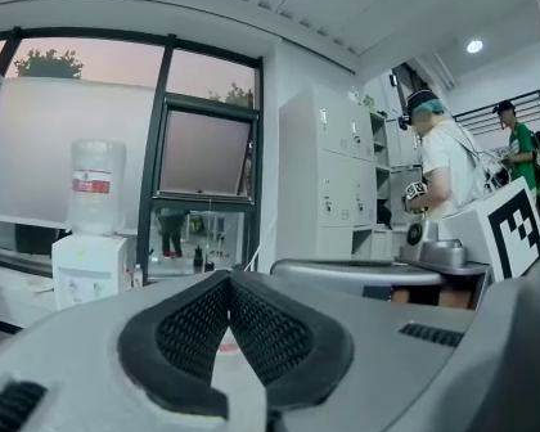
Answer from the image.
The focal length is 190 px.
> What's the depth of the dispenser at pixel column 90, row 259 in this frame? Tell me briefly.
It's about 0.601 meters away.
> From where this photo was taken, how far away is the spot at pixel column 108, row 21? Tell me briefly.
The depth is 0.757 meters.
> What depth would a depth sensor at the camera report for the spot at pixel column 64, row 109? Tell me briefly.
Approximately 0.829 meters.
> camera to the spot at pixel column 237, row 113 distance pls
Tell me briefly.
Roughly 1.532 meters from the viewpoint.
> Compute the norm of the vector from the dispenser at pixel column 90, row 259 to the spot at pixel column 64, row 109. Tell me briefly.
The distance is about 1.332 meters.
